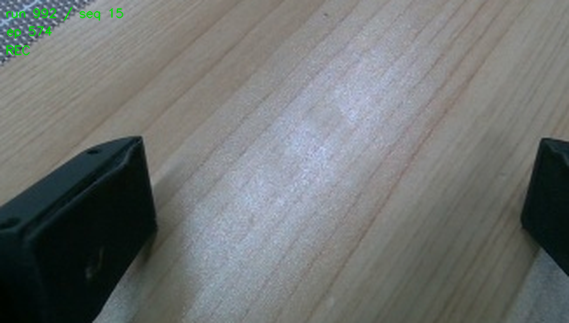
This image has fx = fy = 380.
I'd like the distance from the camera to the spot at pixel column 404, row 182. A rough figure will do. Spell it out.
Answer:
four inches
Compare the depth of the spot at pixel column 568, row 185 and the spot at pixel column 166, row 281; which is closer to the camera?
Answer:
the spot at pixel column 568, row 185
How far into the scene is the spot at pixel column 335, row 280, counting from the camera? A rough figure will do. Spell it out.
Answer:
four inches
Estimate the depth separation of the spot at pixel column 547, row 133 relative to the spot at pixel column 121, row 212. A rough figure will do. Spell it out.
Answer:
one inch
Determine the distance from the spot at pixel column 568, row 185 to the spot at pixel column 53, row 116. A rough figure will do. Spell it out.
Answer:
five inches
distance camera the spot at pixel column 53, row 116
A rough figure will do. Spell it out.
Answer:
four inches
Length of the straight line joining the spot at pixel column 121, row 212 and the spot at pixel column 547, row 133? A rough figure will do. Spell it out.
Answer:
four inches
